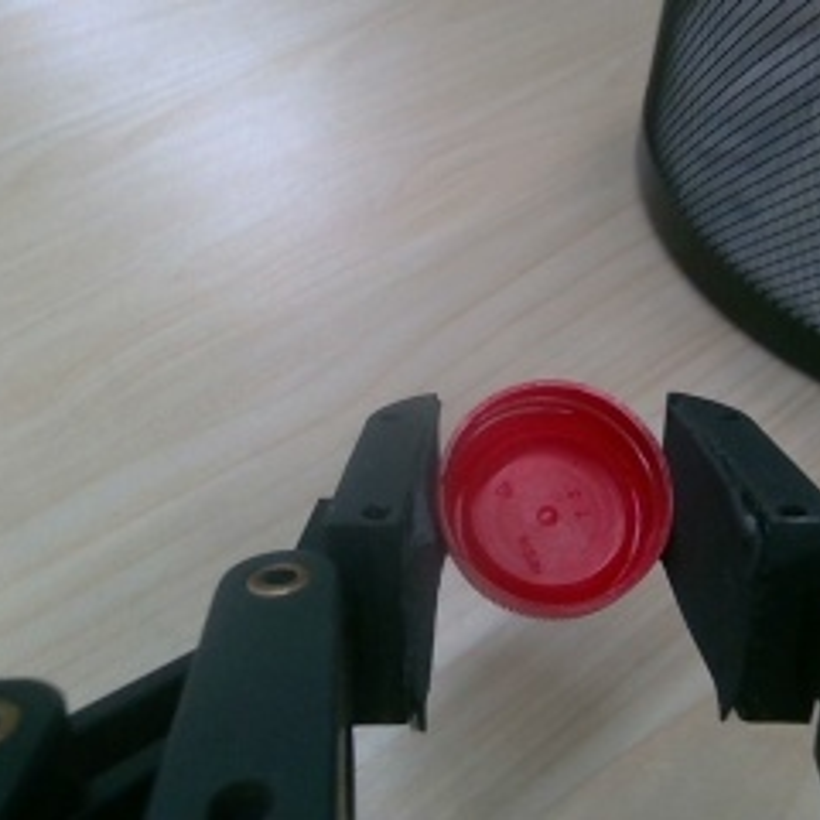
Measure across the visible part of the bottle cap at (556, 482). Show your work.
True size ≈ 3.0 cm
Edges: (556, 380), (556, 616)
Apparent size = 616 − 380 = 236 px
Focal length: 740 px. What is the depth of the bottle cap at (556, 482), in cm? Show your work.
Depth = focal length × true size ÷ apparent size = 740 × 3.0 ÷ 236 = 9.4 cm
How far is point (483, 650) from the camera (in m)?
0.153
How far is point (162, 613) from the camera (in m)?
0.154
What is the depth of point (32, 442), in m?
0.174
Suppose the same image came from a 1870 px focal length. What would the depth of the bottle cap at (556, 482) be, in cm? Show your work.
Depth = focal length × true size ÷ apparent size = 1870 × 3.0 ÷ 236 = 23.8 cm
